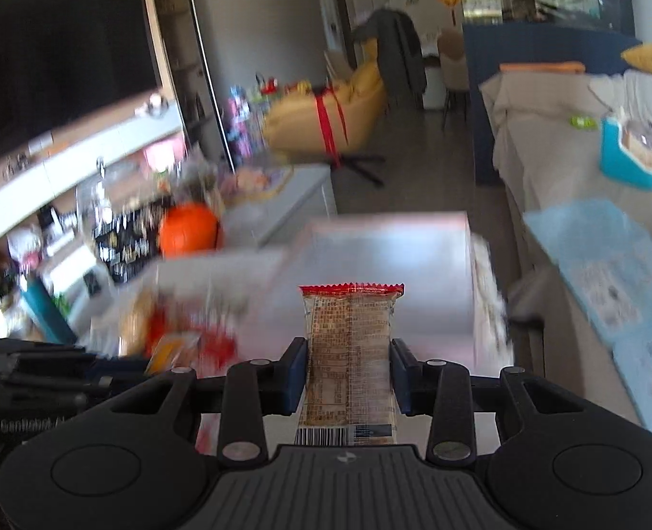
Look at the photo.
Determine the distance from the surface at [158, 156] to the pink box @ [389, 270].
2222 millimetres
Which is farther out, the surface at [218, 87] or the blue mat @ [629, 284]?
the surface at [218, 87]
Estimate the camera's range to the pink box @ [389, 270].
412 millimetres
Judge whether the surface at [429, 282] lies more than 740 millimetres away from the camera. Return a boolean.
false
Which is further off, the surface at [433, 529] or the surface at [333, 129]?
the surface at [333, 129]
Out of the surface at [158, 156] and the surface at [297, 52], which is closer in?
the surface at [158, 156]
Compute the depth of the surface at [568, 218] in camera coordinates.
592 millimetres
